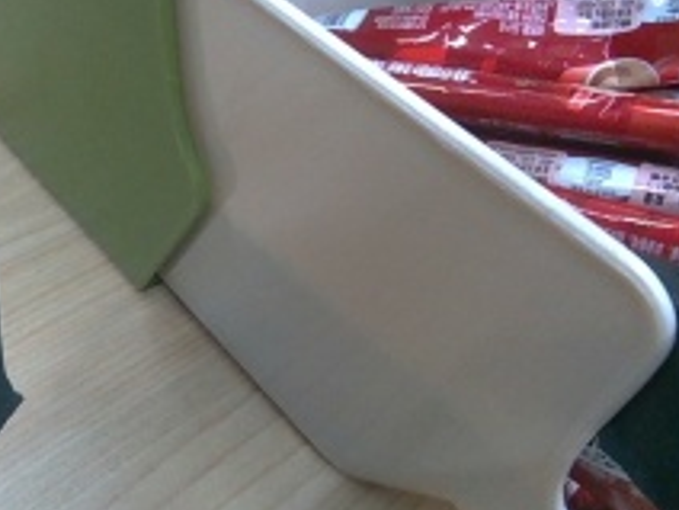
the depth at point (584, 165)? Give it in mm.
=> 115 mm
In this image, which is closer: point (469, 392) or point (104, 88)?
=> point (469, 392)
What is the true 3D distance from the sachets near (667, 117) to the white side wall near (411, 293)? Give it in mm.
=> 48 mm
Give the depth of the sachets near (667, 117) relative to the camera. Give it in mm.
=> 110 mm
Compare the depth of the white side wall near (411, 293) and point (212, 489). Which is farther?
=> point (212, 489)
